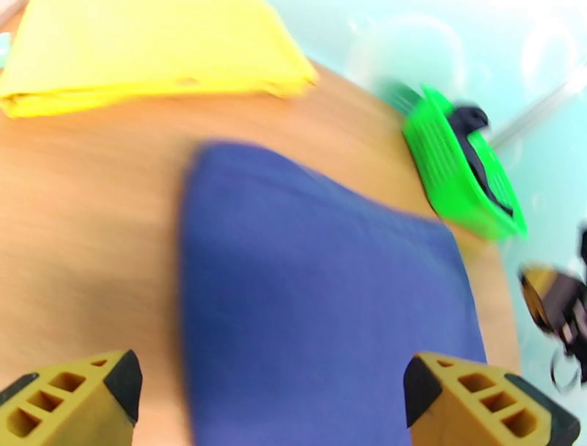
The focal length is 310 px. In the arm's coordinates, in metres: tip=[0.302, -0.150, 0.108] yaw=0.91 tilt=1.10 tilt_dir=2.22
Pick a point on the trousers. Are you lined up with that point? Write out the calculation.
Trousers: pixel (316, 293)
Where the gripper would land, going straight down: (205, 382)
Offset right in the picture ≈ 0.079 m
Offset up in the picture ≈ 0.071 m
Picture right, in the arm's axes = (cos(yaw), sin(yaw)) = (cos(0.91), sin(0.91)) = (0.614, 0.790)
Picture up, in the arm's axes = (-sin(yaw), cos(yaw)) = (-0.790, 0.614)
Move = offset right × picture right + offset up × picture up = 0.079 × (0.614, 0.790) + 0.071 × (-0.790, 0.614) = (-0.008, 0.106) m
Goal = tip + move = (0.302, -0.150) + (-0.008, 0.106) = (0.294, -0.044) m
Length of the move = √((-0.008)² + 0.106²) = 0.106 m
Lined up (within 0.02 m)? 0.106 ≥ 0.02, so no
